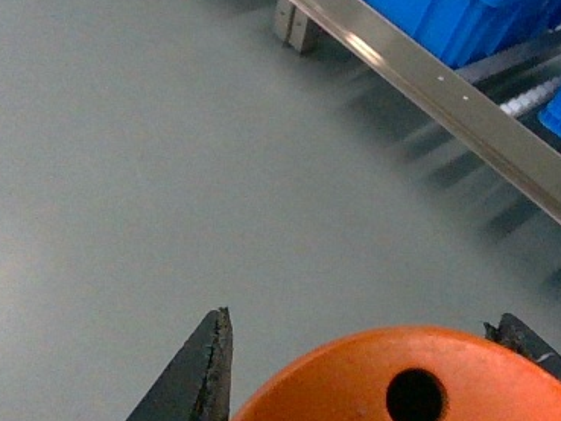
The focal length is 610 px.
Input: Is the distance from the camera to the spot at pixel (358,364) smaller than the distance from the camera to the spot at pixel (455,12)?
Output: Yes.
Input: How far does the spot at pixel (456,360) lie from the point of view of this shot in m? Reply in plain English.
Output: The camera is 0.067 m from the spot at pixel (456,360).
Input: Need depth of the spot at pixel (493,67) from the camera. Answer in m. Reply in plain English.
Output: It's 1.137 m away.
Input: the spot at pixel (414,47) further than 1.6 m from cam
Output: No.
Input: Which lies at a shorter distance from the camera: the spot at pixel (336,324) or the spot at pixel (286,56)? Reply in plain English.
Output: The spot at pixel (336,324) is nearer the lens.
